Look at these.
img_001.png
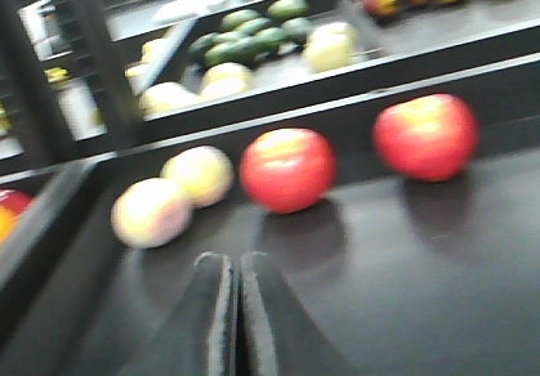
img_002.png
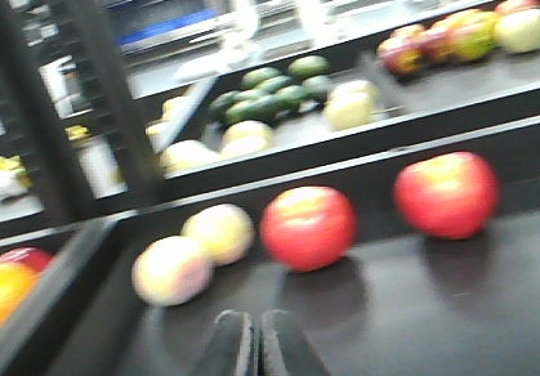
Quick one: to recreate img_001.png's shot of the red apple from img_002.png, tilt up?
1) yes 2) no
2
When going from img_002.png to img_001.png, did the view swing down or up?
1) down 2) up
1
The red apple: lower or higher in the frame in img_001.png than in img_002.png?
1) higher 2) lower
1
